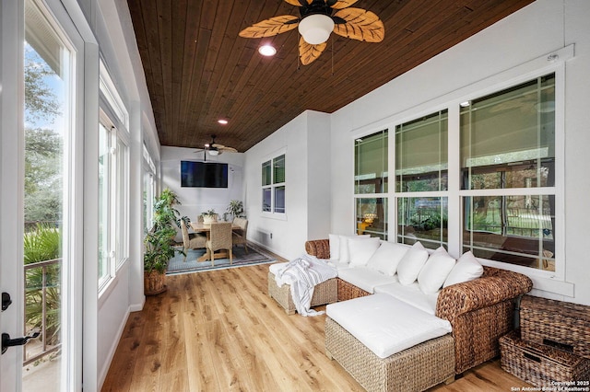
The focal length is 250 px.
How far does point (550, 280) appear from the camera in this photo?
2031 millimetres

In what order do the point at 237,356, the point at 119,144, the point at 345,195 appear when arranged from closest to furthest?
1. the point at 237,356
2. the point at 119,144
3. the point at 345,195

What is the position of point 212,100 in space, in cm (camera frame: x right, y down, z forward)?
(-138, -159, 417)

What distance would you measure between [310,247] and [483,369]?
229cm

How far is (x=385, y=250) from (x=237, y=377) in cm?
209

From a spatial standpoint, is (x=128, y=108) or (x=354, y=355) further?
(x=128, y=108)

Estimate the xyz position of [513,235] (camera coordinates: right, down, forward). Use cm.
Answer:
(204, 37, 233)

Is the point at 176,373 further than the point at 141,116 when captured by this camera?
No

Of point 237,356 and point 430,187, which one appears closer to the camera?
point 237,356

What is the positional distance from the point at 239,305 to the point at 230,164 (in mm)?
6106

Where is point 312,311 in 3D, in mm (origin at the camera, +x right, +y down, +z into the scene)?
(205, 1393, 3006)

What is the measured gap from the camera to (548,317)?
1.80m

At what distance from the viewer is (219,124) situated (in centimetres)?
553

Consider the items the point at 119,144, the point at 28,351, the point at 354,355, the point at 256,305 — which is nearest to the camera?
the point at 28,351

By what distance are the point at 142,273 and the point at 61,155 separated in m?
2.22

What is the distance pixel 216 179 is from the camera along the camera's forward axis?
27.3ft

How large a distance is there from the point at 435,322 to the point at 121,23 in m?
3.21

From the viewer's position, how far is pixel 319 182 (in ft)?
15.3

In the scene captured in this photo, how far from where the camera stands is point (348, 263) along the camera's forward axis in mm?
3500

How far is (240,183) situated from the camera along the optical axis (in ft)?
28.6

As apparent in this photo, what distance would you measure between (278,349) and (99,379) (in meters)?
1.35

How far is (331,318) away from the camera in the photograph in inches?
83.4

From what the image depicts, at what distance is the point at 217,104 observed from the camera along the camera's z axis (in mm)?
4328
